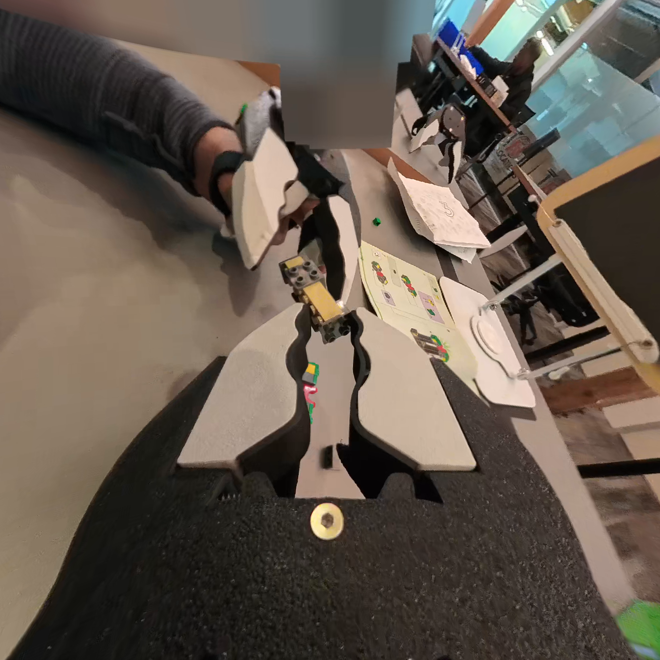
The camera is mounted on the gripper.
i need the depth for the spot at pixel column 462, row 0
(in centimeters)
316.1 centimeters

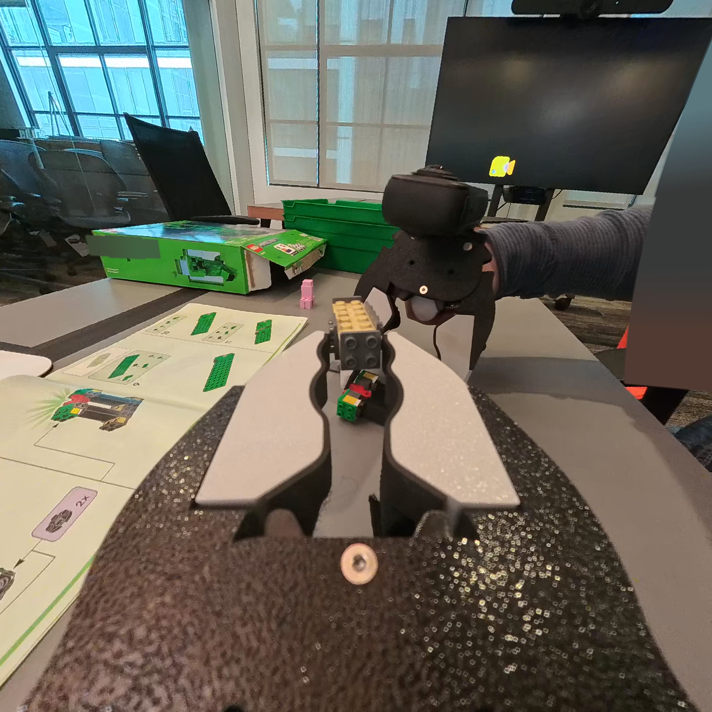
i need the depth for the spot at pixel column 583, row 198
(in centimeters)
331.8 centimeters

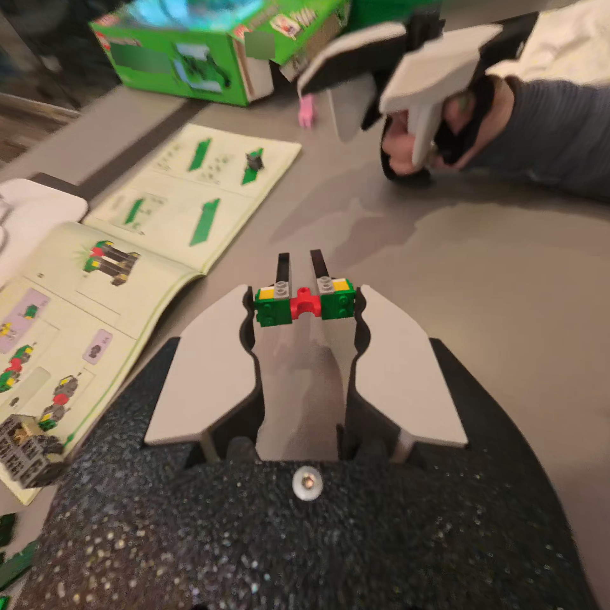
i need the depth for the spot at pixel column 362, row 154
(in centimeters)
29.5 centimeters

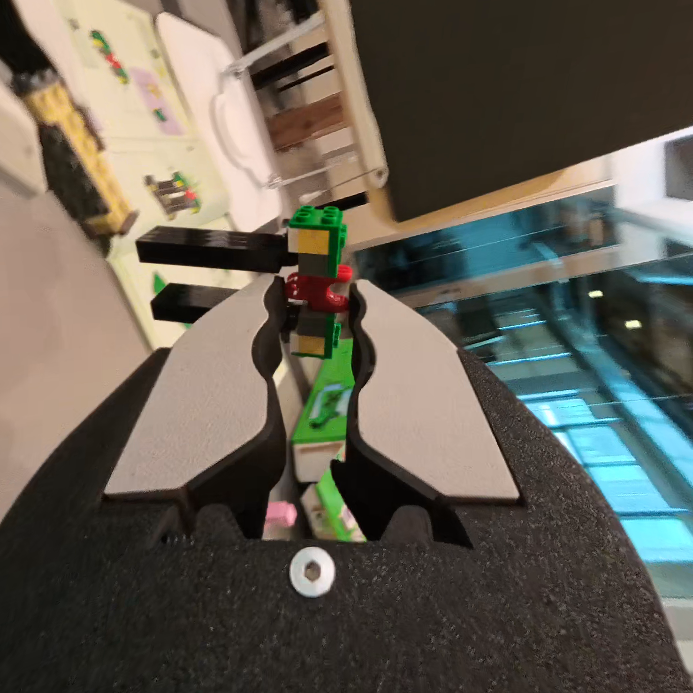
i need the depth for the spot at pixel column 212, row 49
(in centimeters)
40.7 centimeters

